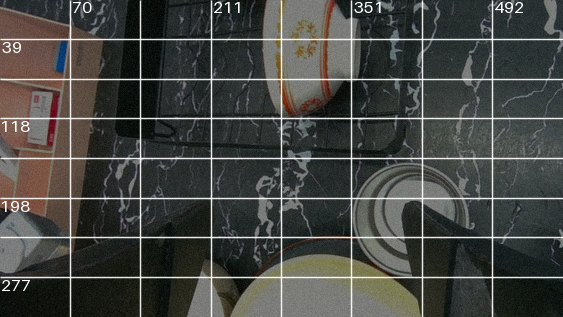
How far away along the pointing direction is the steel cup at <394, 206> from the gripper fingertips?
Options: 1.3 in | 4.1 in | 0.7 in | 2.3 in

2.3 in

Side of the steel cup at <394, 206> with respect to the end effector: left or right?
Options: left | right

right

